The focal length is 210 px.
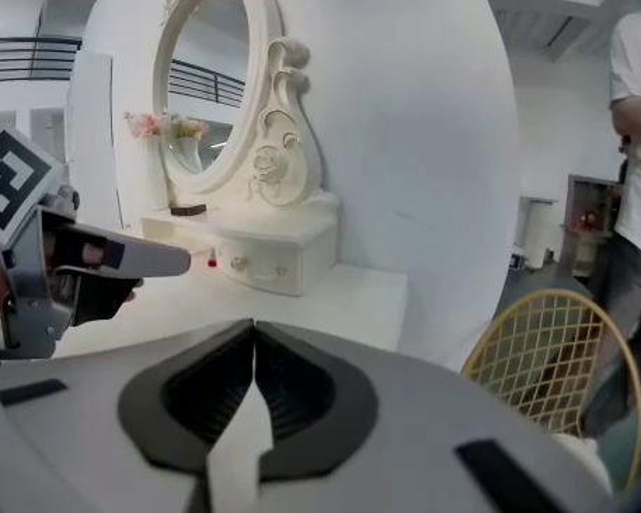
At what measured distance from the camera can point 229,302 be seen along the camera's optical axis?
0.271 metres

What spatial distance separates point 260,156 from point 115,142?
1234 mm

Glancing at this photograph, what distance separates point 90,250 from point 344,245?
0.360 meters

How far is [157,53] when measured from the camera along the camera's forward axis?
350 millimetres

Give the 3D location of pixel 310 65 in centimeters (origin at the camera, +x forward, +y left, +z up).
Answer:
(29.6, -0.3, 34.3)

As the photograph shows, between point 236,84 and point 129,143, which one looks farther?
point 129,143

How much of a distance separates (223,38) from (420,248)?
66.0 centimetres

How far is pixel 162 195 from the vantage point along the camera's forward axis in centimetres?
50.0

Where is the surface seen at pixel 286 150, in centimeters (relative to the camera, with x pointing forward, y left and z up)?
(33.8, 5.3, 18.5)

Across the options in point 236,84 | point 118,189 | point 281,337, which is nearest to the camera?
point 281,337

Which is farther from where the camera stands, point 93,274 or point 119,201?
point 119,201

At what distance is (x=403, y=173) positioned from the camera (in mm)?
315

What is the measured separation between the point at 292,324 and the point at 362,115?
1.070 ft

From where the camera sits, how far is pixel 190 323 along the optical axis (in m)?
0.214

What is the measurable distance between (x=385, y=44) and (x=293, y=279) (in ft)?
1.289

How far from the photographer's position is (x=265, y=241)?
0.252 metres

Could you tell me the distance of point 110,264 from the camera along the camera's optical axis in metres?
0.101

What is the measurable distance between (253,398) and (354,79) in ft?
1.441

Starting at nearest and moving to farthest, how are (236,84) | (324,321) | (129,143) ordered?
(324,321) → (236,84) → (129,143)

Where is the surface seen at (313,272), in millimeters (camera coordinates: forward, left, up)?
(318, 10, -24)

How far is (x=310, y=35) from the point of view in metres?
0.270

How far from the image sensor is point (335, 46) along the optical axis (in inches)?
10.59

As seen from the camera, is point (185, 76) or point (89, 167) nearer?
point (185, 76)
